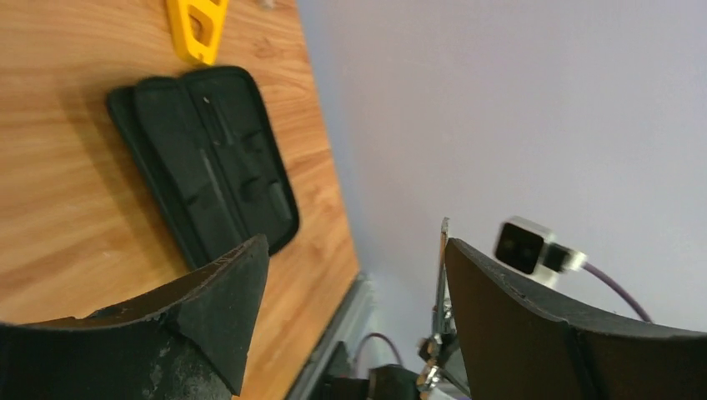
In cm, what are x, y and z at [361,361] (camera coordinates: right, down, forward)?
(0.3, 30.7, 70.0)

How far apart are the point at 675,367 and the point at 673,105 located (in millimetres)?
707

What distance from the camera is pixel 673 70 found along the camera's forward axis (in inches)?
21.56

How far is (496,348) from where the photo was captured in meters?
0.095

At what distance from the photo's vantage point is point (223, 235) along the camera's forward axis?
35.1 centimetres

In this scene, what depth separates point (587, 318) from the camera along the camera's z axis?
0.234ft

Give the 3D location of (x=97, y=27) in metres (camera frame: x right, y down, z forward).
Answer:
(-0.203, -0.136, 0.276)

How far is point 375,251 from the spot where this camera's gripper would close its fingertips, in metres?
0.628

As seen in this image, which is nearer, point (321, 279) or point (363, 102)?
point (321, 279)

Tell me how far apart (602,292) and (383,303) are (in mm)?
432

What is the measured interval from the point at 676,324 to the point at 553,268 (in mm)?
578

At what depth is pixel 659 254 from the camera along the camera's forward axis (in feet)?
2.078

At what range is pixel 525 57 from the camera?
0.595 meters

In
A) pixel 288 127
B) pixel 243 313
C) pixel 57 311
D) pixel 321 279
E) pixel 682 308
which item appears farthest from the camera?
pixel 682 308

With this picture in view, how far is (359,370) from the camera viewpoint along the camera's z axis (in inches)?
26.75

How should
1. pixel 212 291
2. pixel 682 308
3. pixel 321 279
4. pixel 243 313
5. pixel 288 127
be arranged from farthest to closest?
pixel 682 308
pixel 321 279
pixel 288 127
pixel 243 313
pixel 212 291

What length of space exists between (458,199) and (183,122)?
508 mm

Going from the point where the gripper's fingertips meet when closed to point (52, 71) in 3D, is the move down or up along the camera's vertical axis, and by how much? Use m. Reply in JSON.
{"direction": "up", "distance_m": 0.107}

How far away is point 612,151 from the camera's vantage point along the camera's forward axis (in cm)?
60.2

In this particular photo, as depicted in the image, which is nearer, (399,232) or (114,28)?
(114,28)

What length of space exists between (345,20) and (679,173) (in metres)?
0.622

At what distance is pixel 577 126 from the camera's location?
0.604 metres

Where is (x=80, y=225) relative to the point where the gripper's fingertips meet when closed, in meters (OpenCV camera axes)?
(-0.192, -0.002, 0.097)

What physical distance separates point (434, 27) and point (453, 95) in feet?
0.394

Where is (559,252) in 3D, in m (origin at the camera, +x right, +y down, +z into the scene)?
(0.172, 0.043, 0.309)

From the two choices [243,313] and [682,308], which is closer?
[243,313]

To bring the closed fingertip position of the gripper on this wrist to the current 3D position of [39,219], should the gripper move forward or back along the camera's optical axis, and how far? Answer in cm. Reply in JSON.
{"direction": "forward", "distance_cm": 7.5}
